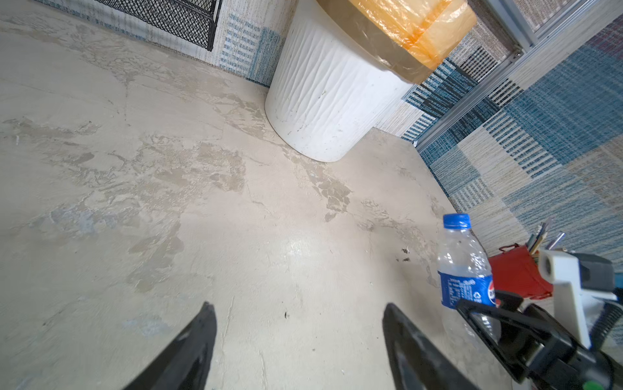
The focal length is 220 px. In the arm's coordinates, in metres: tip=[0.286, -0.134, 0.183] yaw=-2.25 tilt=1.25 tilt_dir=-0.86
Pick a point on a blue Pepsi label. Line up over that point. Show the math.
Blue Pepsi label: at (472, 289)
Spot straight below the gripper: (212, 363)
Error right in the image ≈ 0.276 m
Error up in the image ≈ 0.067 m
Image right, in the arm's axes = (cos(yaw), sin(yaw)) = (cos(-2.25), sin(-2.25)) = (-0.628, -0.778)
Image up, in the arm's axes = (-sin(yaw), cos(yaw)) = (0.778, -0.628)
Move = error right × image right + error up × image up = 0.276 × (-0.628, -0.778) + 0.067 × (0.778, -0.628) = (-0.121, -0.257) m
Target = tip + move = (0.286, -0.134) + (-0.121, -0.257) = (0.165, -0.391) m
Distance to move = √((-0.121)² + (-0.257)²) = 0.284 m
Lined up already (within 0.02 m)? 0.284 ≥ 0.02, so no
